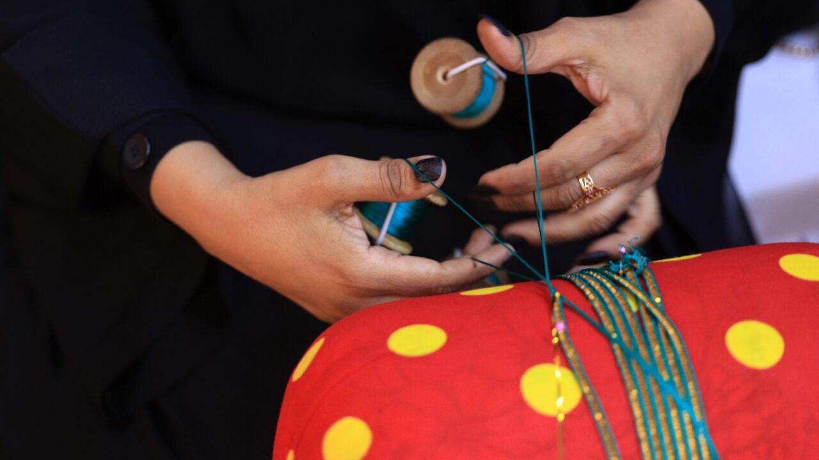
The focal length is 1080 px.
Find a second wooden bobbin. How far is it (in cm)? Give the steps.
Pixel: (455, 85)
Endpoints: (418, 52), (491, 116)
Size in the image = √((491 − 418)² + (116 − 52)²) = 97 px
Real size ≈ 4.8 cm
Distance from the camera = focal length × real size ÷ size in the image = 1080 × 4.8 ÷ 97 = 53.4 cm
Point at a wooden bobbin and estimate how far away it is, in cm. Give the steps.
Pixel: (391, 238)
Endpoints: (370, 237), (445, 197)
Size in the image = √((445 − 370)² + (237 − 197)²) = 85 px
Real size ≈ 4.0 cm
Distance from the camera = focal length × real size ÷ size in the image = 1080 × 4.0 ÷ 85 = 50.8 cm
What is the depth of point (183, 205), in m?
0.540
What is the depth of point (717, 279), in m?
0.422
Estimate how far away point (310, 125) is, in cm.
60.6
